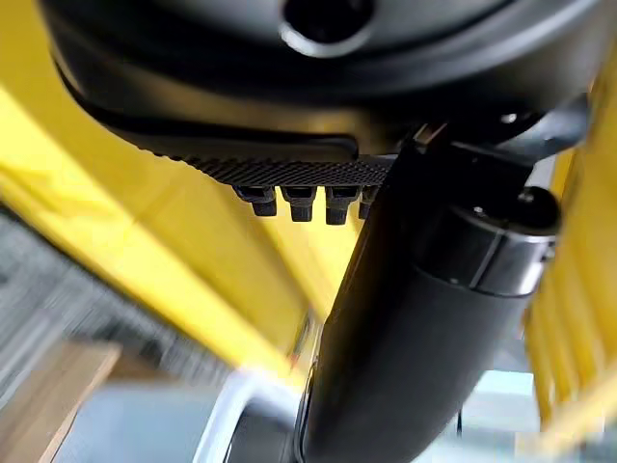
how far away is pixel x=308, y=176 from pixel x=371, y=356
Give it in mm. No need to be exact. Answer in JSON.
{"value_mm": 53}
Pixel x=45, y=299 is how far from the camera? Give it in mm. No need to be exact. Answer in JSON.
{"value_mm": 573}
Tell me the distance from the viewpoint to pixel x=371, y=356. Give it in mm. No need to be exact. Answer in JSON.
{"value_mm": 64}
